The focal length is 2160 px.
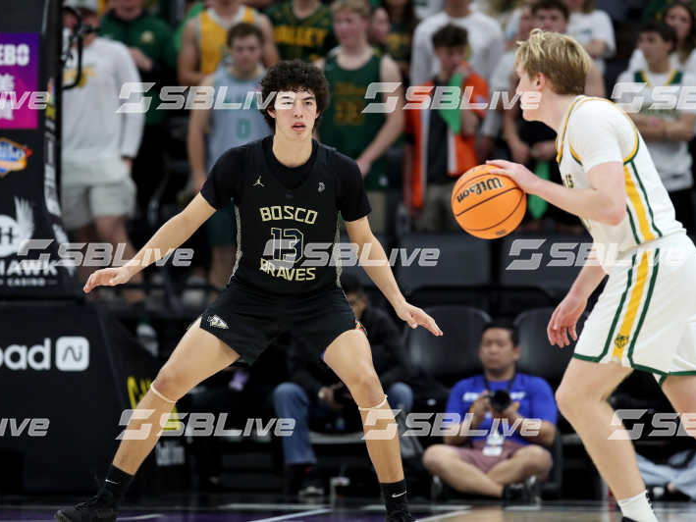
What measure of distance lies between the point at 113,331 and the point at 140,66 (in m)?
5.68

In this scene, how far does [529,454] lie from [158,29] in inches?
284

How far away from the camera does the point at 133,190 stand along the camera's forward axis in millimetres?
18498

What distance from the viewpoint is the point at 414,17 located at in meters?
20.9

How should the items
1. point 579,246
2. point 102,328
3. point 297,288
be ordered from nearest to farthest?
point 297,288
point 102,328
point 579,246

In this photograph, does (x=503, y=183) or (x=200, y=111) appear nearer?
(x=503, y=183)

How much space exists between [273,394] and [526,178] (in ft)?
24.7

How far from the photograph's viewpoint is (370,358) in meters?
10.5

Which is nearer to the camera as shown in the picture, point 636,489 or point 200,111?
point 636,489

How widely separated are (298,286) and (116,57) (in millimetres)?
8036

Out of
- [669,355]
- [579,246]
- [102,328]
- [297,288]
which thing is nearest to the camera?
[669,355]

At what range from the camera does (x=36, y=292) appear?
14741 mm

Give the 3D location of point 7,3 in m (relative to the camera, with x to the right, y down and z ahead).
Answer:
(-2.33, -1.77, 14.83)

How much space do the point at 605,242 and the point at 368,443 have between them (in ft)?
5.33

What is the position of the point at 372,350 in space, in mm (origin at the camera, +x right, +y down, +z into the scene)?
(185, 677, 16307)

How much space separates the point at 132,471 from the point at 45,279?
14.5 ft

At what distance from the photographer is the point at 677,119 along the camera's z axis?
18.2 metres

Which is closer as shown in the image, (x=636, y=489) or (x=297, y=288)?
(x=636, y=489)

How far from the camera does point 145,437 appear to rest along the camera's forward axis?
10428mm

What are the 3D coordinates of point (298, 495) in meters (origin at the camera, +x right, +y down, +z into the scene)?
(-0.35, 1.68, 15.55)

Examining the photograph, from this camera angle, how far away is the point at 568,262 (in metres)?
18.9

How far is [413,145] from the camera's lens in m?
19.2

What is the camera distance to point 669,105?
1825cm
